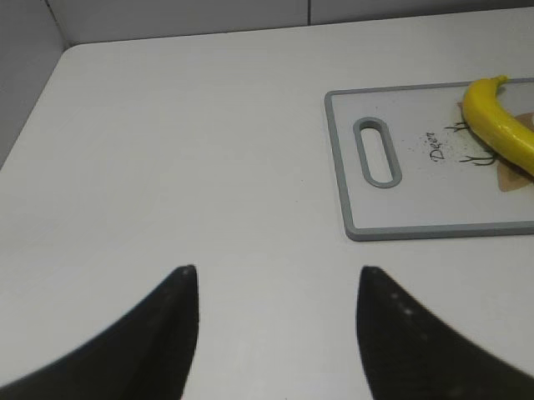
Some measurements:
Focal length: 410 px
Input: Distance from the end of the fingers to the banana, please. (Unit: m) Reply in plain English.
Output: My estimate: 0.401 meters.
